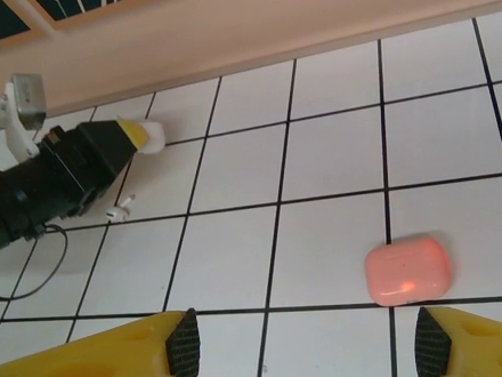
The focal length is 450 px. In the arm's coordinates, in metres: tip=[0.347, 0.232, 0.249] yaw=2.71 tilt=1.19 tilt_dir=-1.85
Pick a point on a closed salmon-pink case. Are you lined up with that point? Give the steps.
Closed salmon-pink case: at (407, 269)
Where the gripper would land if lowered straight down: below the image
Error right in the image ≈ 0.000 m
Error up in the image ≈ 0.115 m
Image right, in the arm's axes = (cos(yaw), sin(yaw)) = (cos(2.71), sin(2.71)) = (-0.908, 0.418)
Image up, in the arm's axes = (-sin(yaw), cos(yaw)) = (-0.418, -0.908)
Move = error right × image right + error up × image up = 0.000 × (-0.908, 0.418) + 0.115 × (-0.418, -0.908) = (-0.048, -0.104) m
New position = tip + move = (0.347, 0.232) + (-0.048, -0.104) = (0.299, 0.128) m
Length of the move = √((-0.048)² + (-0.104)²) = 0.115 m
Lined up (within 0.02 m)? 0.115 ≥ 0.02, so no
